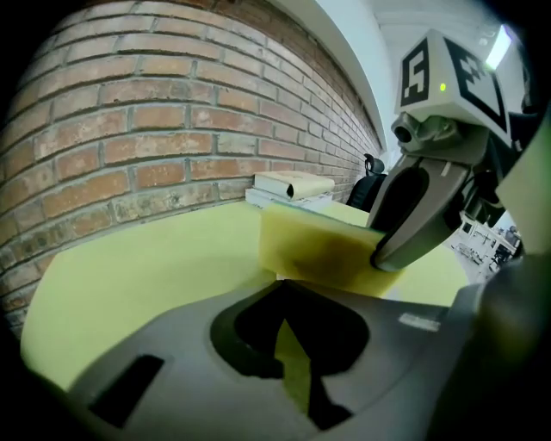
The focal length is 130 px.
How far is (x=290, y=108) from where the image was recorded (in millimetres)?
359

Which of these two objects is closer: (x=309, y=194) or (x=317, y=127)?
(x=309, y=194)

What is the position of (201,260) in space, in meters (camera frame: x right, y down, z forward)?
(-0.105, 0.056, 0.154)

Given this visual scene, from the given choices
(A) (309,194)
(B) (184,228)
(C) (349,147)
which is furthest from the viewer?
(C) (349,147)

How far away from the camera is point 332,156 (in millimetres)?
671

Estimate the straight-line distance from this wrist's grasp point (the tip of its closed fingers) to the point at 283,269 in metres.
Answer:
0.02

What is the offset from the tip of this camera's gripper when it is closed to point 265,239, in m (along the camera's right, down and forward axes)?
(-0.021, -0.034, 0.011)

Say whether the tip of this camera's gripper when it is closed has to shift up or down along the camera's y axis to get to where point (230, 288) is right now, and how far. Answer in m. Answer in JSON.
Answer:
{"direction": "down", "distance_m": 0.022}

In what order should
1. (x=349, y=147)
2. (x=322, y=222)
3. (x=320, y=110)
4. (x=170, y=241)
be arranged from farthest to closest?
(x=349, y=147) → (x=320, y=110) → (x=170, y=241) → (x=322, y=222)

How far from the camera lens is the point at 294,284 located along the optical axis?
0.333 ft

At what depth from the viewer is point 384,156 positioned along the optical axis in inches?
79.59

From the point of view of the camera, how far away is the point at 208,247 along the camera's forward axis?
179 mm

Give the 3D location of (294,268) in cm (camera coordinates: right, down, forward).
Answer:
(1.5, 4.9, 12.2)

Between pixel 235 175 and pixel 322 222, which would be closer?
pixel 322 222

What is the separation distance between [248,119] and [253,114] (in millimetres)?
22

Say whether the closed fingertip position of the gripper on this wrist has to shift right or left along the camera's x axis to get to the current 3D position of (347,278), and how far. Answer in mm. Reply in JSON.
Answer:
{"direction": "right", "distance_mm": 56}

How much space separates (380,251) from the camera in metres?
0.09

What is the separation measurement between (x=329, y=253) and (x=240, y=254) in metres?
0.12

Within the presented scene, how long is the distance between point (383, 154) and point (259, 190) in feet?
9.76

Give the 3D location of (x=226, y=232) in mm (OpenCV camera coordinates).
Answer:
(-93, 25, 220)

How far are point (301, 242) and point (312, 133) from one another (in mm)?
544

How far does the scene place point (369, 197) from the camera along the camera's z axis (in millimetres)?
596

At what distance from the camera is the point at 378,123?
948 millimetres

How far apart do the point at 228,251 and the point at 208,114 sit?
293 mm

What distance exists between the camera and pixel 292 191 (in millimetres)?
290

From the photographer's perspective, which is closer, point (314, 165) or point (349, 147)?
point (314, 165)

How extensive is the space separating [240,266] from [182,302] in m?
0.08
